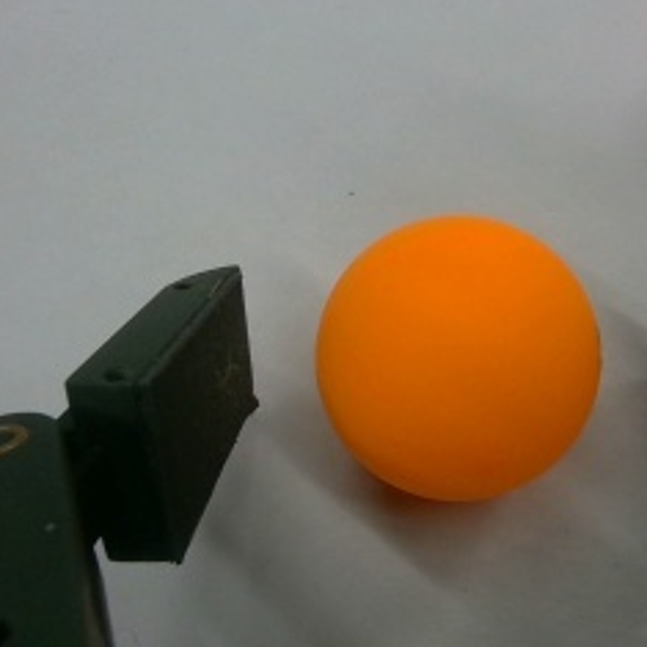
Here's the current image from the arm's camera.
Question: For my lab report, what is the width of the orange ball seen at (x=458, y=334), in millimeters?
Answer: 37

